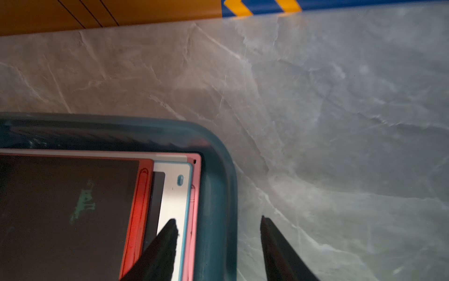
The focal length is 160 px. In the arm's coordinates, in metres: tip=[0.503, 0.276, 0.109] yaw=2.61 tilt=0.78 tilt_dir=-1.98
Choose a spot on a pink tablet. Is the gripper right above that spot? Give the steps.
Pink tablet: pixel (196, 170)
Spot straight below the gripper: (223, 221)
Gap right in the image ≈ -0.035 m
Gap up in the image ≈ 0.040 m
Image right, in the arm's axes = (cos(yaw), sin(yaw)) = (cos(2.61), sin(2.61)) = (-0.862, 0.507)
Image up, in the arm's axes = (-sin(yaw), cos(yaw)) = (-0.507, -0.862)
Move = gap right × image right + gap up × image up = -0.035 × (-0.862, 0.507) + 0.040 × (-0.507, -0.862) = (0.010, -0.052) m
Target = tip + move = (0.503, 0.276) + (0.010, -0.052) = (0.513, 0.224) m
Length of the move = √(0.010² + (-0.052)²) = 0.053 m
Lined up (within 0.02 m)? 0.053 ≥ 0.02, so no
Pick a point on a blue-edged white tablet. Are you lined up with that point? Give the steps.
Blue-edged white tablet: pixel (173, 194)
Spot straight below the gripper: (223, 221)
Gap right in the image ≈ -0.057 m
Gap up in the image ≈ 0.016 m
Image right, in the arm's axes = (cos(yaw), sin(yaw)) = (cos(2.61), sin(2.61)) = (-0.862, 0.507)
Image up, in the arm's axes = (-sin(yaw), cos(yaw)) = (-0.507, -0.862)
Move = gap right × image right + gap up × image up = -0.057 × (-0.862, 0.507) + 0.016 × (-0.507, -0.862) = (0.041, -0.043) m
Target = tip + move = (0.503, 0.276) + (0.041, -0.043) = (0.544, 0.233) m
Length of the move = √(0.041² + (-0.043)²) = 0.059 m
Lined up (within 0.02 m)? 0.059 ≥ 0.02, so no
